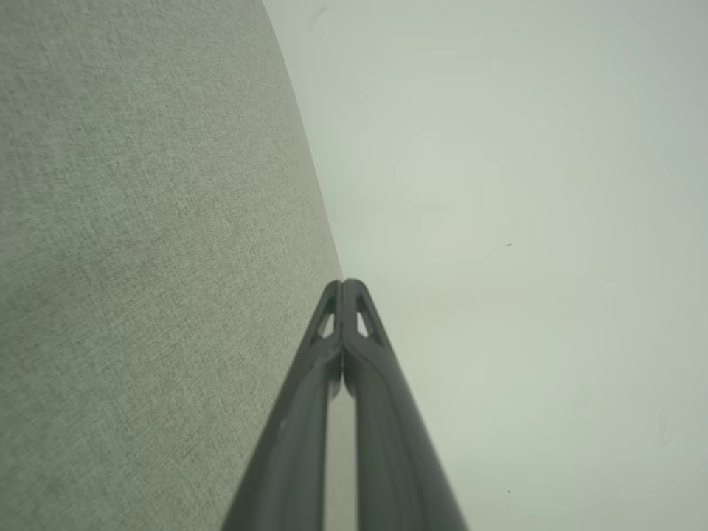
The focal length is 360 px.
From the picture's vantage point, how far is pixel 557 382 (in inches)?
27.41

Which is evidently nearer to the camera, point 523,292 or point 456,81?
point 456,81

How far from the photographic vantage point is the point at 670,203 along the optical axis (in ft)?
1.89

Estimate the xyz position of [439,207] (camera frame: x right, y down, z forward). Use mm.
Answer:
(146, -99, 620)

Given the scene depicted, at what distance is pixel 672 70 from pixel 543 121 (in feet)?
0.60

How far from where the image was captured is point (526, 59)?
0.54 m

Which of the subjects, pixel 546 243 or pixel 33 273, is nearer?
pixel 33 273

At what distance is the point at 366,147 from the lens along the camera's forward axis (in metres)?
0.60

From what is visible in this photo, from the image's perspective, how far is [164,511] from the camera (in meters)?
0.16

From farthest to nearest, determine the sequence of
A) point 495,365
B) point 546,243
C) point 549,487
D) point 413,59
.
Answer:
1. point 549,487
2. point 495,365
3. point 546,243
4. point 413,59

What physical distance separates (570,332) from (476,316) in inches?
6.80

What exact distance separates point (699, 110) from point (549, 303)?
34.9cm

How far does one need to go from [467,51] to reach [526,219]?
0.915ft

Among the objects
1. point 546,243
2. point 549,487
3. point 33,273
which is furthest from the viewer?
point 549,487

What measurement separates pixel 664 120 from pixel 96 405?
2.485 feet

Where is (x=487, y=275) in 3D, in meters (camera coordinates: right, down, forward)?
(0.239, 0.017, 0.647)

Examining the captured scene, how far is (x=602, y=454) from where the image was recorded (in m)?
0.74

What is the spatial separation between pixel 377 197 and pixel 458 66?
23.1 cm

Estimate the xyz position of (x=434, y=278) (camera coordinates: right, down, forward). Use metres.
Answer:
(0.147, 0.023, 0.657)

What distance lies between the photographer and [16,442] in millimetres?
115

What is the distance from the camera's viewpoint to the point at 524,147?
1.905 ft

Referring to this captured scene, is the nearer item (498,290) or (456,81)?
(456,81)

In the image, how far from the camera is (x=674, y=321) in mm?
634
